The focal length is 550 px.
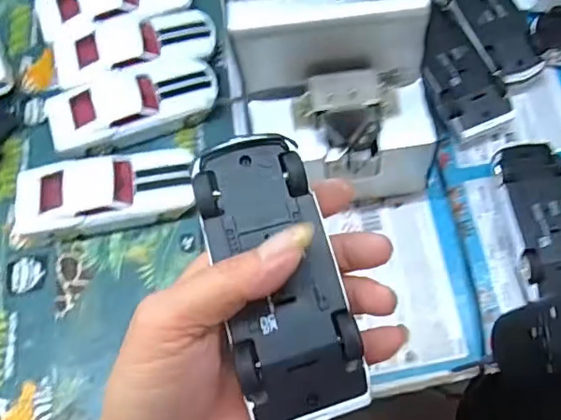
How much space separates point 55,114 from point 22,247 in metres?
0.105

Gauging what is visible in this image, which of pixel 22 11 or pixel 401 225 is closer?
pixel 401 225

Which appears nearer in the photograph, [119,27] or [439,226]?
[439,226]

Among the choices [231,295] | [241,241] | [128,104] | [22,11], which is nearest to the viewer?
[231,295]

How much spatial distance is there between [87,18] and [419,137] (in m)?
0.311

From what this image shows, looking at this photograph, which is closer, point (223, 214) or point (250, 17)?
point (223, 214)

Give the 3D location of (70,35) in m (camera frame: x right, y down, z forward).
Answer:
(-0.172, -0.146, 0.488)

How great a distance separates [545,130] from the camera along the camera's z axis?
1.407ft

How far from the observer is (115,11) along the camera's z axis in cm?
49.6

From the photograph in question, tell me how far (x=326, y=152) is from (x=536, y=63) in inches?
8.43

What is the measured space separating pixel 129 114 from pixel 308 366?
29.2 cm

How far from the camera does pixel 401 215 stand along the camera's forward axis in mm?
421

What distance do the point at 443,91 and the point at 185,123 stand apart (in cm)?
21.2

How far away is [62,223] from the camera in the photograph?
42.4 cm

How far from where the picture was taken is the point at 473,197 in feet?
1.377

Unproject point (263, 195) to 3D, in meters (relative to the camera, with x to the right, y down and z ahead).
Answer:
(-0.007, -0.007, 0.248)

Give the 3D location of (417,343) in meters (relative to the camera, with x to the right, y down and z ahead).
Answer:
(0.098, 0.095, 0.381)

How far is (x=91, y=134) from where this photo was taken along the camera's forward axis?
17.65 inches

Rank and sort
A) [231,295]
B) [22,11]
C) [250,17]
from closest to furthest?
[231,295], [250,17], [22,11]

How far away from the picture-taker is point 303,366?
22.9 cm

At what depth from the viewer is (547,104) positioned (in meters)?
0.441

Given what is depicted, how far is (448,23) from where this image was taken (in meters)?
0.448

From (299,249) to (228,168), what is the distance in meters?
0.059
